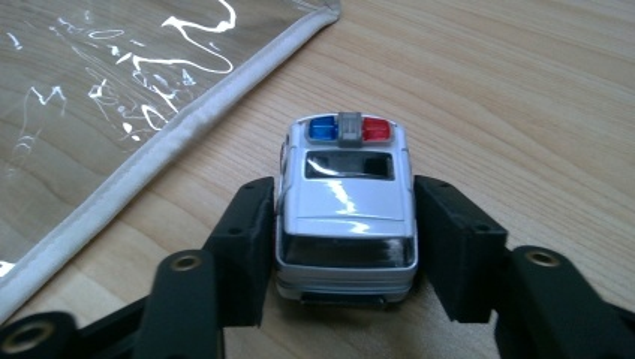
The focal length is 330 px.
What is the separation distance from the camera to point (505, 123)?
0.136m

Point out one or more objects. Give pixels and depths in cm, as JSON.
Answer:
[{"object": "unmarked toy police car", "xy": [345, 217], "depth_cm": 7.7}]

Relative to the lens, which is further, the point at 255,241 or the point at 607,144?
the point at 607,144

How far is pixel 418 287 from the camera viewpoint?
9.3cm

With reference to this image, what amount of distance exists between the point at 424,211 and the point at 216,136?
88mm

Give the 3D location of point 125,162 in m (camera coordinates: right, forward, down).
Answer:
(-0.072, 0.121, -0.006)

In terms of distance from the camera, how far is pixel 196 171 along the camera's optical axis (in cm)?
12.4

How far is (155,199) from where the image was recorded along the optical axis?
118 millimetres

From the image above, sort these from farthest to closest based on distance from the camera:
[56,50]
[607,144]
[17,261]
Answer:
1. [56,50]
2. [607,144]
3. [17,261]

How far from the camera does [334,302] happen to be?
3.61 inches

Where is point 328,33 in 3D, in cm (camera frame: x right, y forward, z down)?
(0.6, 16.7, -7.5)

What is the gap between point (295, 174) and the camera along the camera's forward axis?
84 mm

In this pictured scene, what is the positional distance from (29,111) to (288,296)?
0.467ft

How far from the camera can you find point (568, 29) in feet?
0.549

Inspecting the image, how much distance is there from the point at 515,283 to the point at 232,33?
6.39 inches

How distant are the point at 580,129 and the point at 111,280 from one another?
0.607 ft

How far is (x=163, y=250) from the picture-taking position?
108mm
